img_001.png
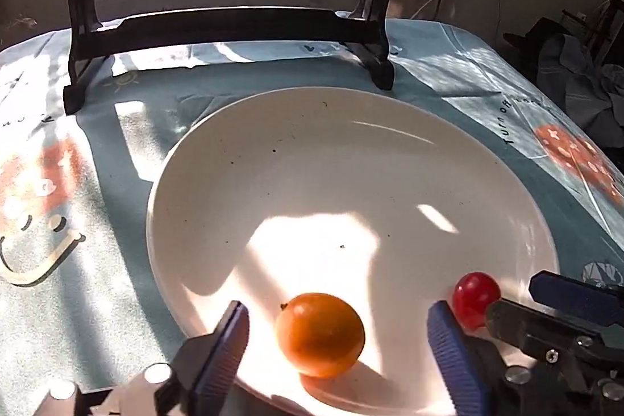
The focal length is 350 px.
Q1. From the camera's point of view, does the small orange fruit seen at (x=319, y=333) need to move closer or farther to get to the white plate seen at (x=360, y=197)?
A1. farther

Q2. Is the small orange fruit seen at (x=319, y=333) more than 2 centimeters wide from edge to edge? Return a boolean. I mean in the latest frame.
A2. True

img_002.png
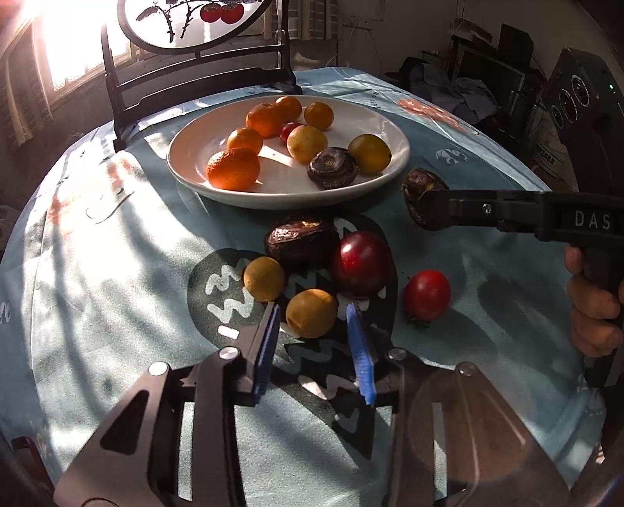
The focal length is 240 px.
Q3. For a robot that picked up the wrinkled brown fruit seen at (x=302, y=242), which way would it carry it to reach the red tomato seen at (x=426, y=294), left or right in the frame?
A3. right

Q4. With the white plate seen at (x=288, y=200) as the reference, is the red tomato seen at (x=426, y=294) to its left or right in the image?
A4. right

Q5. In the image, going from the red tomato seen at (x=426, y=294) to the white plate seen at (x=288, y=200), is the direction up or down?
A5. up

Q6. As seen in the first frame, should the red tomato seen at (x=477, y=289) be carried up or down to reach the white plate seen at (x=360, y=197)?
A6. up

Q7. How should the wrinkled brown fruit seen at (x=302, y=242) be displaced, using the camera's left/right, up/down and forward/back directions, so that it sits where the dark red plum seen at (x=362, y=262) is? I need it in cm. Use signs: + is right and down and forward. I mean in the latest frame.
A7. [3.3, 1.1, -0.7]

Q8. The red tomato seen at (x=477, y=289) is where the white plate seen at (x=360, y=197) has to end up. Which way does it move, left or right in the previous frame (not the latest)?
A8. right

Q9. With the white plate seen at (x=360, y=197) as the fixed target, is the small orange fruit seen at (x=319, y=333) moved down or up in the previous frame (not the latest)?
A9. up

